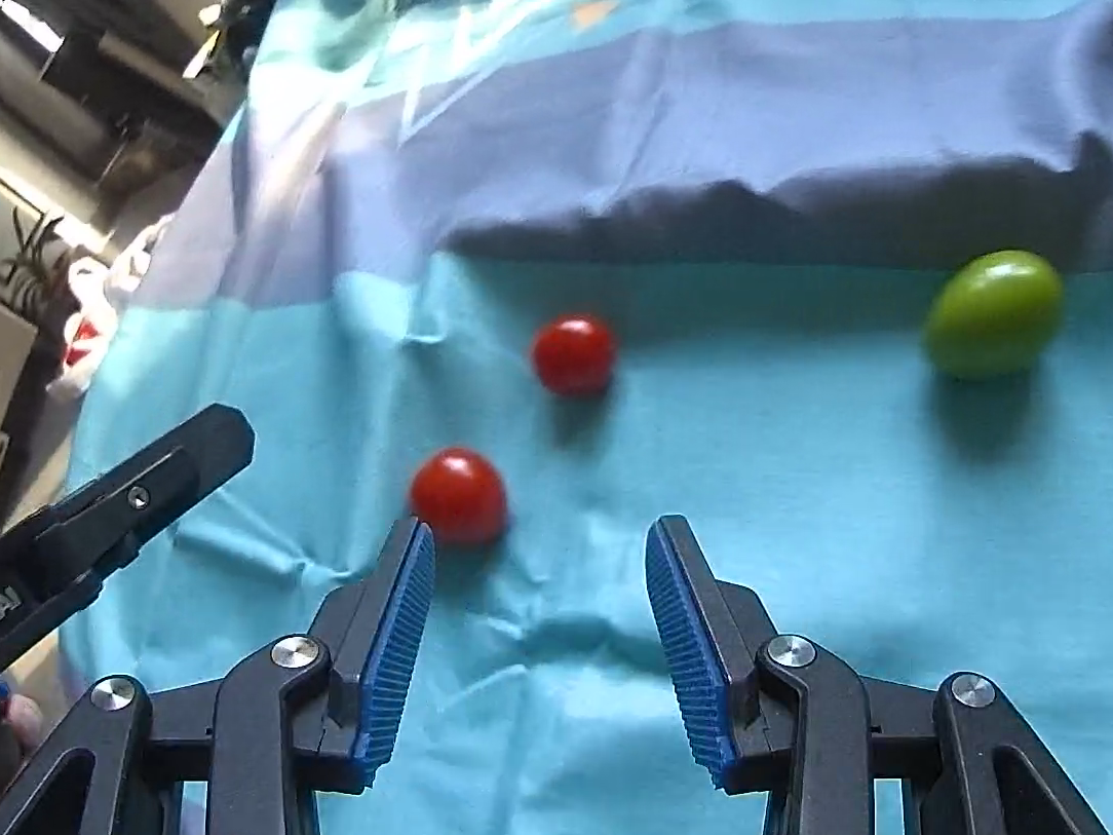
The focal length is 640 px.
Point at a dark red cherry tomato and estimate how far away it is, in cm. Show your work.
Position in the image: (458, 492)
Edges: (409, 496), (505, 496)
Span in the image = 505 - 409 = 96 px
True span: about 3.1 cm
Distance from the camera = focal length * true span / span in the image = 640 * 3.1 / 96 = 20.7 cm
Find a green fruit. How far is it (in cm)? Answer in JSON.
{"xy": [994, 316], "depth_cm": 13.6}
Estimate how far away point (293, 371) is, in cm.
29.7
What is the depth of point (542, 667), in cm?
17.6
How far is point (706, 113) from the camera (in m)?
0.239
